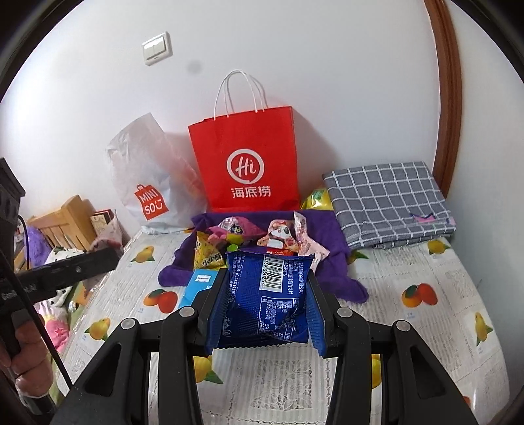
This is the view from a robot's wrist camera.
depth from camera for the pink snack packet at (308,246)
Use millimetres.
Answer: 373 mm.
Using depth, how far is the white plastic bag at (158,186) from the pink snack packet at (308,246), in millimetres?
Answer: 374 mm.
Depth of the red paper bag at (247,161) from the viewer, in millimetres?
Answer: 423 mm.
